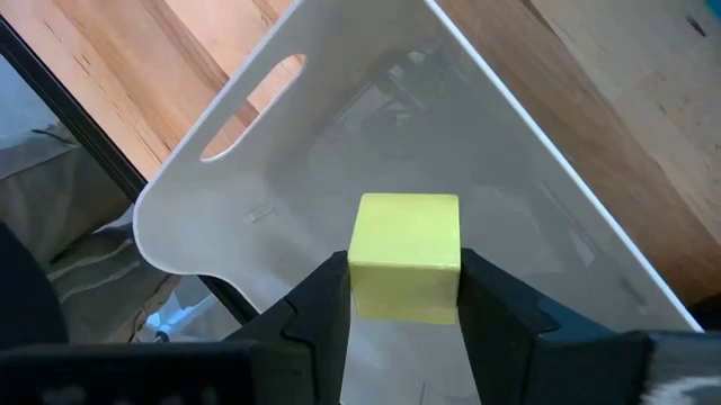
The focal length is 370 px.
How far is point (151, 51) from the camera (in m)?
0.21
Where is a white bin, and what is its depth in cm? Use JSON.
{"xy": [281, 124], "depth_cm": 20.6}
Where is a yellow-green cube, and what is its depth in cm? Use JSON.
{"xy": [406, 258], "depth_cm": 9.7}
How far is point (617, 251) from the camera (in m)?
0.17
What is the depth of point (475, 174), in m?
0.19
